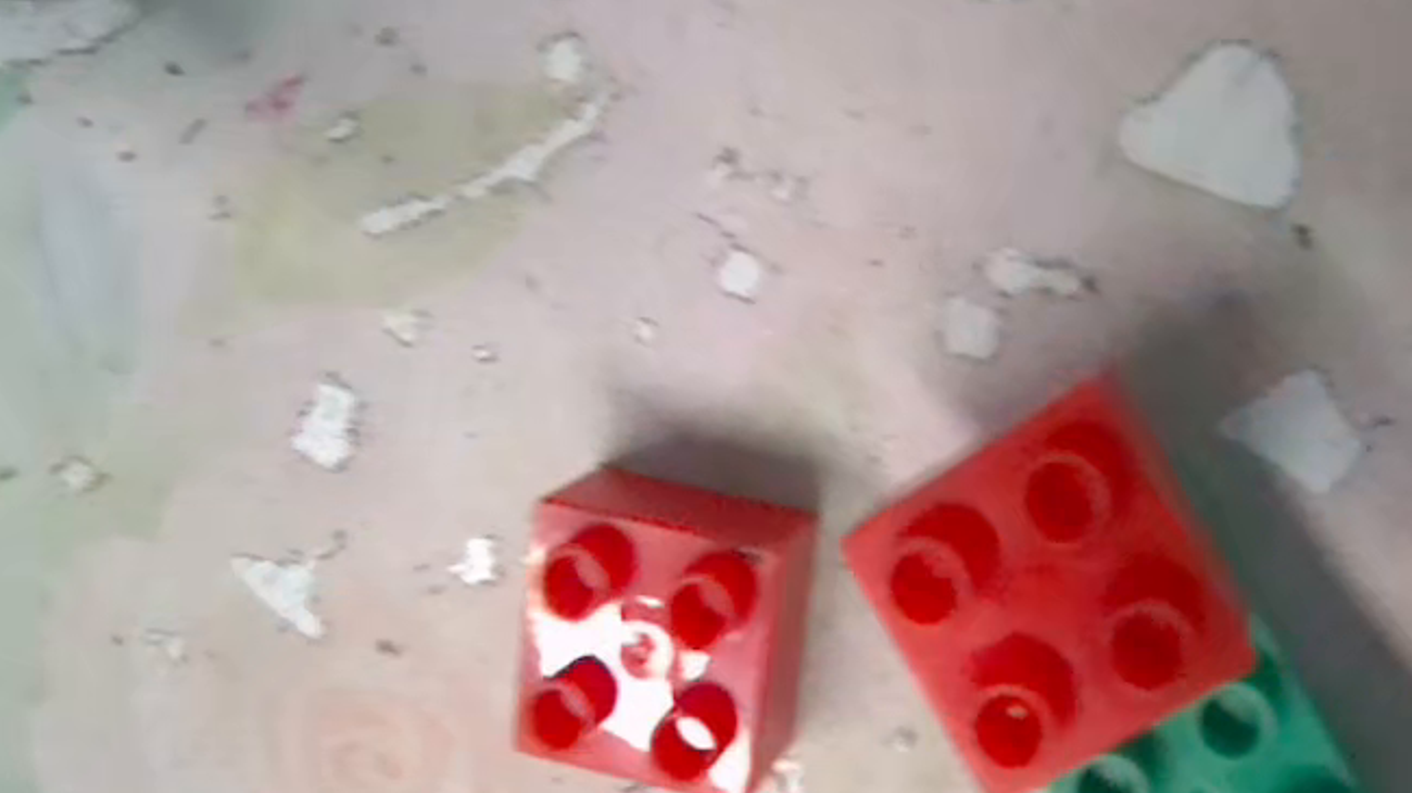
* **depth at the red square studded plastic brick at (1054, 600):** 15.9 centimeters
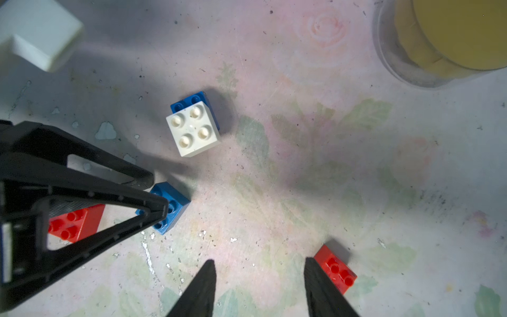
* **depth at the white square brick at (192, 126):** 14.3 centimeters
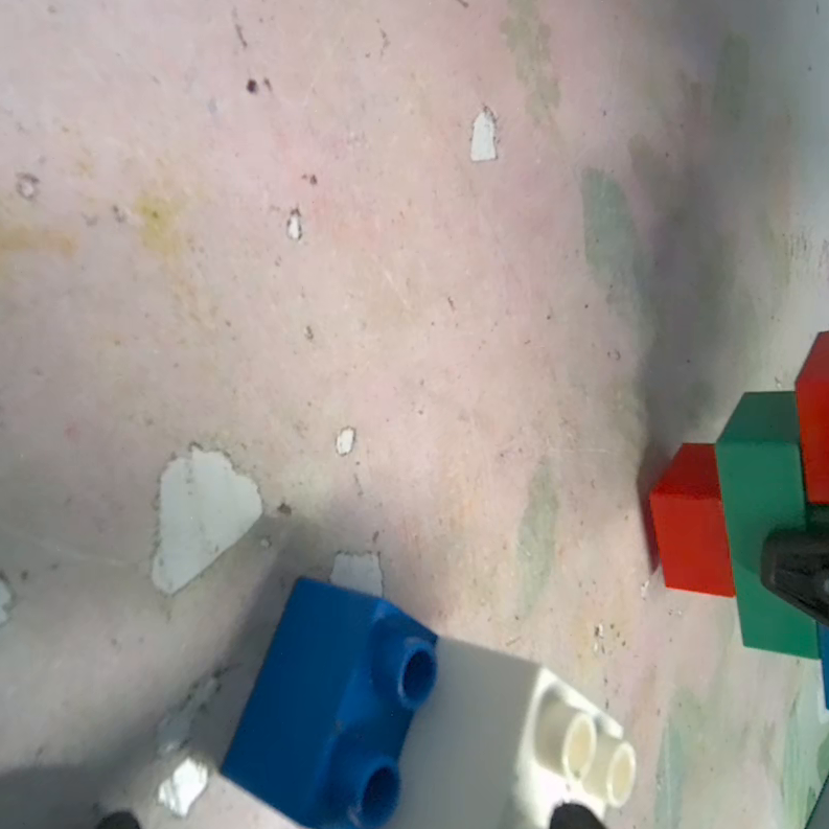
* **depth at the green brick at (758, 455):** 17.8 centimeters
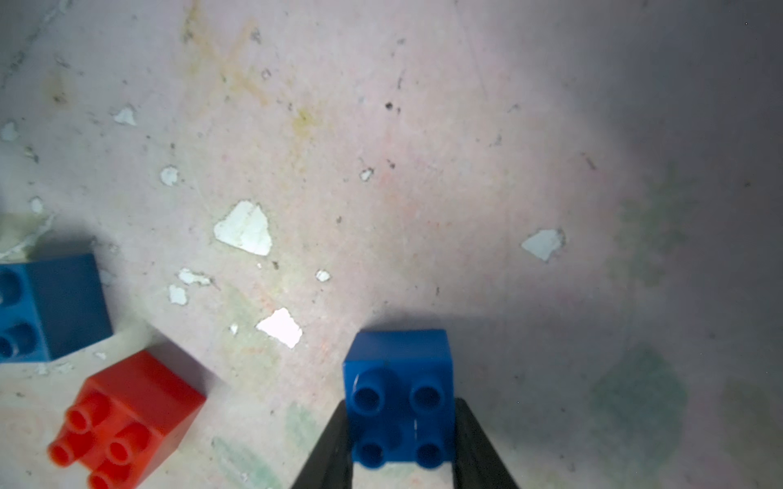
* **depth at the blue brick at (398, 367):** 8.0 centimeters
